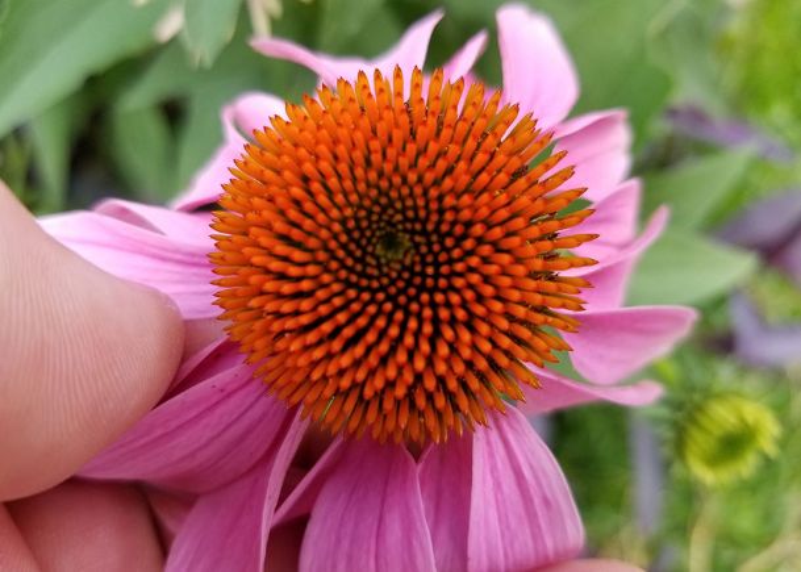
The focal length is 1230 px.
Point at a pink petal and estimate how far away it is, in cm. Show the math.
Location: (199, 437)
Opposite edges: (86, 476), (280, 403)
Size in the image = sqrt((280 - 86)^2 + (476 - 403)^2) = 207 px
Actual size: about 2.1 cm
Distance from the camera = focal length * actual size / size in the image = 1230 * 2.1 / 207 = 12.5 cm
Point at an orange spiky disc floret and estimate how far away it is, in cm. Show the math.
Location: (397, 255)
Opposite edges: (242, 350), (563, 153)
Size in the image = sqrt((563 - 242)^2 + (350 - 153)^2) = 377 px
Actual size: about 3.7 cm
Distance from the camera = focal length * actual size / size in the image = 1230 * 3.7 / 377 = 12.1 cm
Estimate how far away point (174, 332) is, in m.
0.126
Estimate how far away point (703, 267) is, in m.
0.156
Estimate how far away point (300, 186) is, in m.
0.119
